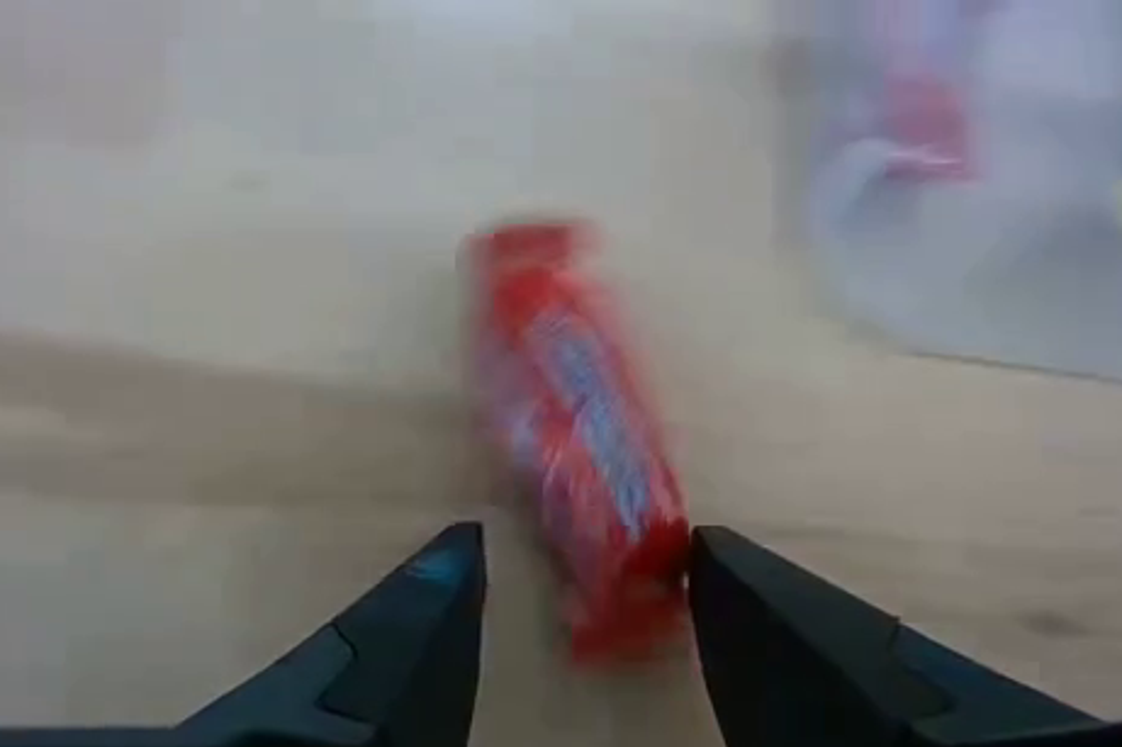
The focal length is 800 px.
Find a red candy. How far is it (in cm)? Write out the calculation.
Position in the image: (563, 402)
Edge pixels: (501, 227), (652, 646)
Apparent size = √((652 - 501)² + (646 - 227)²) = 445 px
Actual size ≈ 6.6 cm
Depth = focal length · actual size / apparent size = 800 · 6.6 / 445 = 11.9 cm
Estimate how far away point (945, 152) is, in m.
0.139
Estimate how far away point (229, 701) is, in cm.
6.1
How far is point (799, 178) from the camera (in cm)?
13.5
